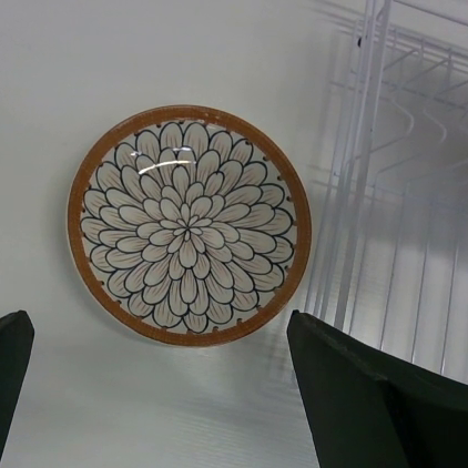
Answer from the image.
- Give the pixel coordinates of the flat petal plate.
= (190,225)
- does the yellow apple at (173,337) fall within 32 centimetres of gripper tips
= not in frame
